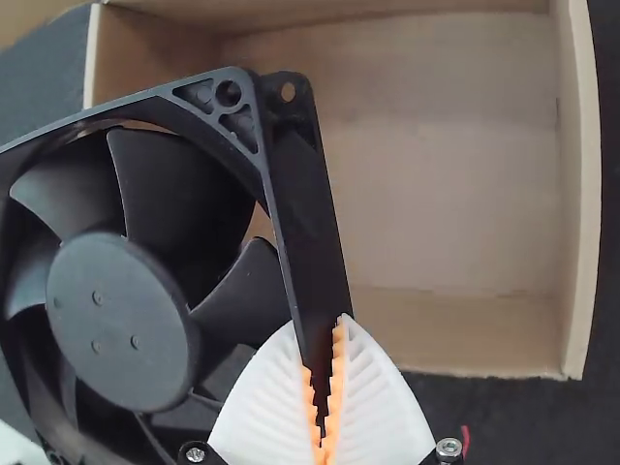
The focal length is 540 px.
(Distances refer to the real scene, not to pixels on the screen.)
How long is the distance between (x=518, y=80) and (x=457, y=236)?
0.238ft

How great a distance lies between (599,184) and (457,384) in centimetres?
13.9

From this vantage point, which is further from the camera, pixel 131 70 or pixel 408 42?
pixel 408 42

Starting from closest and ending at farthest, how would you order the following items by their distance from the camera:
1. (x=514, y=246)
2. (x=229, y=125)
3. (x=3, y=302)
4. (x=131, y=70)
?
(x=229, y=125) < (x=3, y=302) < (x=131, y=70) < (x=514, y=246)

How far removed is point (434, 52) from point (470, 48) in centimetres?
1.6

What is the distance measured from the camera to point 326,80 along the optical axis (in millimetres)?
233

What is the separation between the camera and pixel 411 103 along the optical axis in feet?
0.719

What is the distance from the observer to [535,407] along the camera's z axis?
0.700 feet

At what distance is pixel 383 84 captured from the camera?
22.3 cm

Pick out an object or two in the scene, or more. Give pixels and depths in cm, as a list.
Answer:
- cooling fan (144,291): 12.7 cm

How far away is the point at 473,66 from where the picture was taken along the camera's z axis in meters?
0.206

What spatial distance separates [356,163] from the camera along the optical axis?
233 mm

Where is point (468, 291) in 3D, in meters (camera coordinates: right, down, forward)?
(0.064, 0.020, 0.219)

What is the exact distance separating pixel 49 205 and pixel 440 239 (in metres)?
0.155

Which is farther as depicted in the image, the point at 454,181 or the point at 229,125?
the point at 454,181

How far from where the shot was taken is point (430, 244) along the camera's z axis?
223 millimetres

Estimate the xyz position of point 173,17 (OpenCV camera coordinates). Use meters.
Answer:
(-0.060, -0.095, 0.198)

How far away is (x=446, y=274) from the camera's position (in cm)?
22.2
